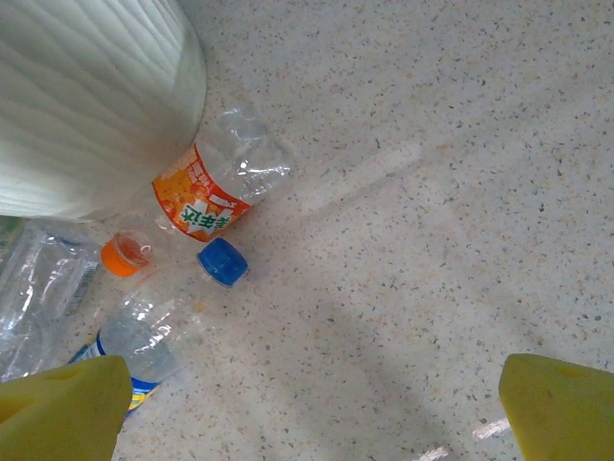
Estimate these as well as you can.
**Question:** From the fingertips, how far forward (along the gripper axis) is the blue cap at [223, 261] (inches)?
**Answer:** Approx. 5.5in

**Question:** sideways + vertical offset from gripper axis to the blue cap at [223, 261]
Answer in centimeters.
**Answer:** Left: 5.7cm, then down: 5.0cm

